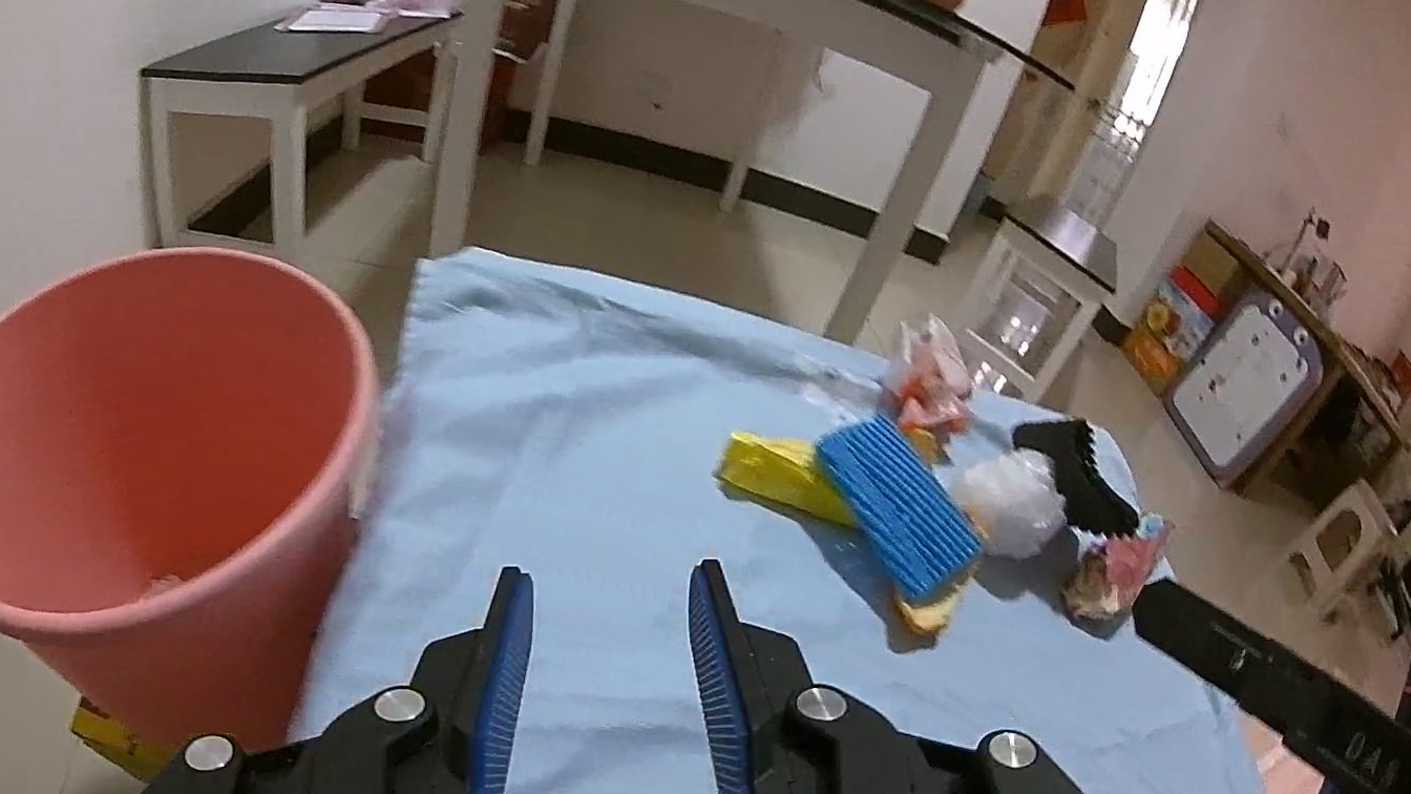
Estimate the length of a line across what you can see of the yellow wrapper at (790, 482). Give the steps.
Real size ~ 3.3 cm
Opposite edges: (783, 508), (804, 441)
Apparent size = sqrt((804 - 783)**2 + (508 - 441)**2) = 70 px
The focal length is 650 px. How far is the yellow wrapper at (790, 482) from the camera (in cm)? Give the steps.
Distance from the camera = focal length * real size / apparent size = 650 * 3.3 / 70 = 30.6 cm
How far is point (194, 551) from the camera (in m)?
0.35
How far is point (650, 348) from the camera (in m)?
0.35
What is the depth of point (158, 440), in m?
0.31
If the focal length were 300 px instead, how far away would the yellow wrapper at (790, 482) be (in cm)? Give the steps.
Distance from the camera = focal length * real size / apparent size = 300 * 3.3 / 70 = 14.1 cm
